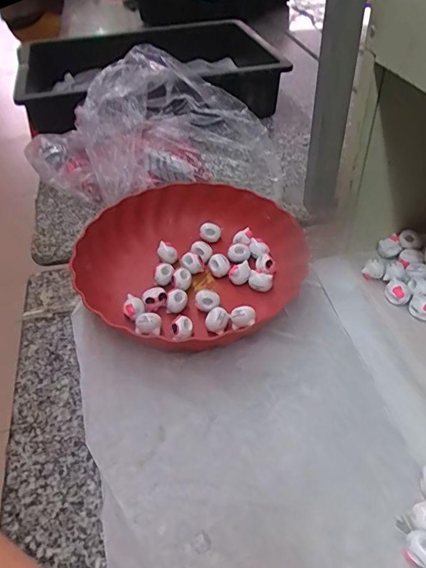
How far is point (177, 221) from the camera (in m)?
0.475
